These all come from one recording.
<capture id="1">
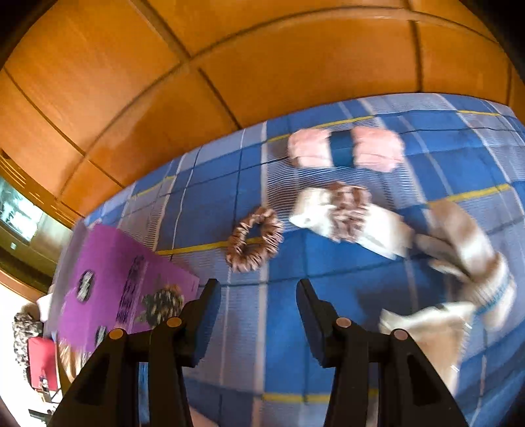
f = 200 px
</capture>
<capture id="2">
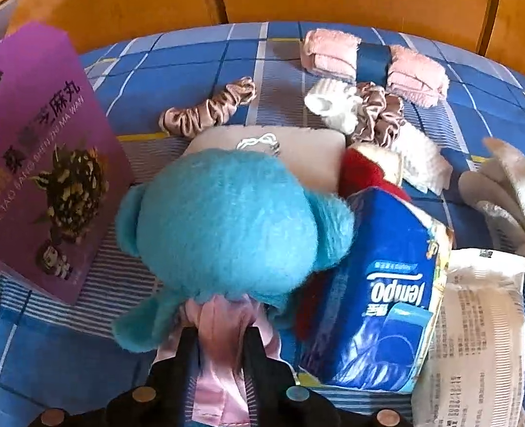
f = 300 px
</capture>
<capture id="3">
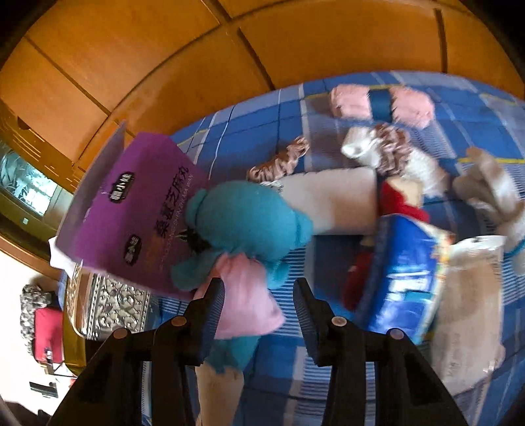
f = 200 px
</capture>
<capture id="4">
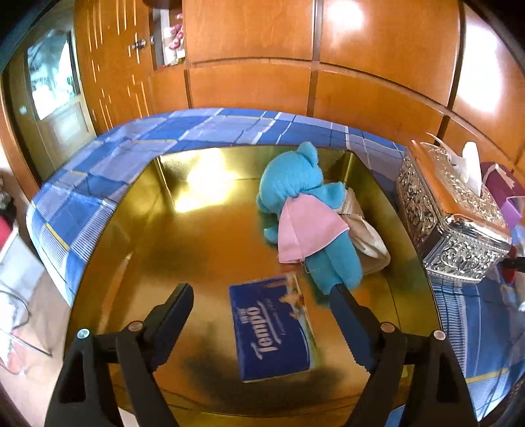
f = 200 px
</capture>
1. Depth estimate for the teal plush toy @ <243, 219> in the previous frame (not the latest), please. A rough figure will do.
~13 centimetres.
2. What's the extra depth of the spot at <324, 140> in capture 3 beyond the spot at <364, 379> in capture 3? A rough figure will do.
~16 centimetres.
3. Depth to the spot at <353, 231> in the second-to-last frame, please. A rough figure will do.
~13 centimetres.
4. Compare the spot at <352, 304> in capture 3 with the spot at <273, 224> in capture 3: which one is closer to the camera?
The spot at <352, 304> in capture 3.
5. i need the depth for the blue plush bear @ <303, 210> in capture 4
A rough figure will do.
~18 centimetres.
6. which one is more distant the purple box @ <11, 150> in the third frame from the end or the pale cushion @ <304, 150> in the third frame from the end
The pale cushion.
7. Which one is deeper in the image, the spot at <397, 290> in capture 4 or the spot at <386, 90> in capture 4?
The spot at <386, 90> in capture 4.
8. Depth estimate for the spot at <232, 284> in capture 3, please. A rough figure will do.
~12 centimetres.
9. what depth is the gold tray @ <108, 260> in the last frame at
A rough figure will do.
~16 centimetres.
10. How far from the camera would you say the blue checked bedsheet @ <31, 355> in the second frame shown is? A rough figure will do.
~13 centimetres.
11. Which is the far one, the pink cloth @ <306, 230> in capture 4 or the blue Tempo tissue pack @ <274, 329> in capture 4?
The pink cloth.
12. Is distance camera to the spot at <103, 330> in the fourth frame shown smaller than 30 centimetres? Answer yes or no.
Yes.
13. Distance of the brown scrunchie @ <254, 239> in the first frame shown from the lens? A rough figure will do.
~21 centimetres.
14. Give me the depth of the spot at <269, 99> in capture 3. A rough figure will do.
~29 centimetres.
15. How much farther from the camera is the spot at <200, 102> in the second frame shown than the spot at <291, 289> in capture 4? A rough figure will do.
9 centimetres.
